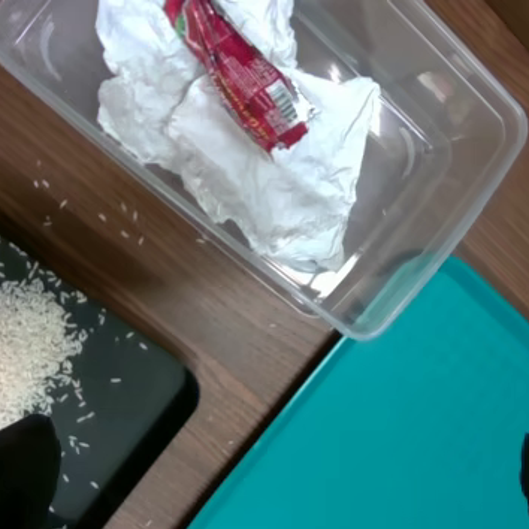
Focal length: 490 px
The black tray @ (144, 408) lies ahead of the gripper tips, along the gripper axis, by 218 millimeters.
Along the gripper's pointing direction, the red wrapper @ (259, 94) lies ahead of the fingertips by 290 millimeters.
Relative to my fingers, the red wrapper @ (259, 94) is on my left.
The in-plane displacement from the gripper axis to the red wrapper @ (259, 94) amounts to 24 millimeters left and 33 millimeters up.
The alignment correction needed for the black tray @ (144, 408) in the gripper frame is 115 millimeters left and 189 millimeters down.
